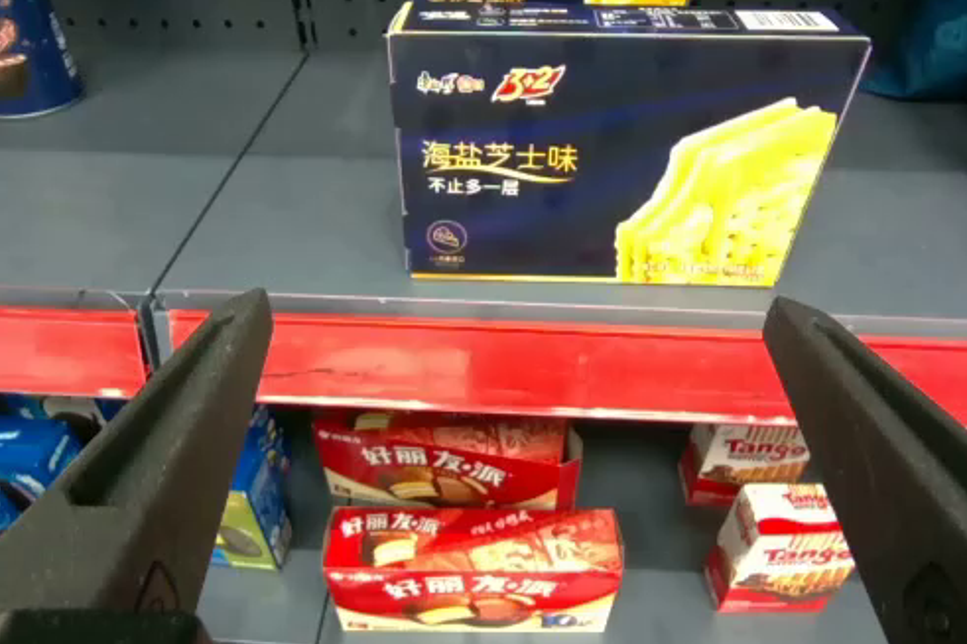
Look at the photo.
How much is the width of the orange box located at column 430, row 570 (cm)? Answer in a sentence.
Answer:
In reality, the orange box located at column 430, row 570 is 9.7 centimeters wide.
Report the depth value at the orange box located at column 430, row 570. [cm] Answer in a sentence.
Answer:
Relative to the camera, the orange box located at column 430, row 570 sits at a depth of 45.5 centimeters.
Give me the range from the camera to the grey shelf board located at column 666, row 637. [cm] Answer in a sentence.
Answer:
Looking through the camera, the grey shelf board located at column 666, row 637 is about 50.1 centimeters away.
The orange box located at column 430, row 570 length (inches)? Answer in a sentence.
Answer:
From one end to the other, the orange box located at column 430, row 570 is roughly 8.3 inches.
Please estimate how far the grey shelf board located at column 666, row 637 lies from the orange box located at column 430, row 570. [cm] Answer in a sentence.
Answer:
The straight-line distance between the grey shelf board located at column 666, row 637 and the orange box located at column 430, row 570 is 20.0 centimeters.
